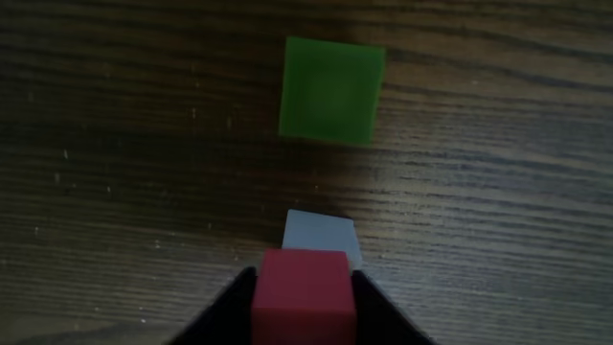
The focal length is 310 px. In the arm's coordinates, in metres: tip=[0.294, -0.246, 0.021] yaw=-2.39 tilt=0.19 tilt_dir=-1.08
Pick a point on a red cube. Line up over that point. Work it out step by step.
Red cube: at (301, 287)
Spot straight below the gripper: (300, 288)
Gap right in the picture ~ 0.000 m
Gap up in the picture ~ 0.011 m
Picture right, in the arm's axes = (cos(yaw), sin(yaw)) = (cos(-2.39), sin(-2.39)) = (-0.731, -0.683)
Picture up, in the arm's axes = (-sin(yaw), cos(yaw)) = (0.683, -0.731)
Move = gap right * picture right + gap up * picture up = 0.000 * (-0.731, -0.683) + 0.011 * (0.683, -0.731) = (0.008, -0.008) m
Target = tip + move = (0.294, -0.246) + (0.008, -0.008) = (0.302, -0.254) m
Distance to move = sqrt(0.008**2 + (-0.008)**2) = 0.011 m
Lined up before moving (within 0.02 m)? 0.011 < 0.02, so yes
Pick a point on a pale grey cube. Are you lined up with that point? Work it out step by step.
Pale grey cube: at (322, 235)
Spot straight below the gripper: (300, 288)
Gap right in the picture ~ 0.007 m
Gap up in the picture ~ 0.009 m
Picture right, in the arm's axes = (cos(yaw), sin(yaw)) = (cos(-2.39), sin(-2.39)) = (-0.731, -0.683)
Picture up, in the arm's axes = (-sin(yaw), cos(yaw)) = (0.683, -0.731)
Move = gap right * picture right + gap up * picture up = 0.007 * (-0.731, -0.683) + 0.009 * (0.683, -0.731) = (0.001, -0.011) m
Target = tip + move = (0.294, -0.246) + (0.001, -0.011) = (0.295, -0.257) m
Distance to move = sqrt(0.001**2 + (-0.011)**2) = 0.011 m
Lined up (within 0.02 m)? 0.011 < 0.02, so yes
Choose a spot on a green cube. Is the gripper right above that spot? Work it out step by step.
Green cube: at (331, 90)
Spot straight below the gripper: (300, 288)
Gap right in the picture ~ 0.009 m
Gap up in the picture ~ 0.060 m
Picture right, in the arm's axes = (cos(yaw), sin(yaw)) = (cos(-2.39), sin(-2.39)) = (-0.731, -0.683)
Picture up, in the arm's axes = (-sin(yaw), cos(yaw)) = (0.683, -0.731)
Move = gap right * picture right + gap up * picture up = 0.009 * (-0.731, -0.683) + 0.060 * (0.683, -0.731) = (0.034, -0.050) m
Target = tip + move = (0.294, -0.246) + (0.034, -0.050) = (0.328, -0.296) m
Distance to move = sqrt(0.034**2 + (-0.050)**2) = 0.060 m
Lined up (within 0.02 m)? 0.060 >= 0.02, so no
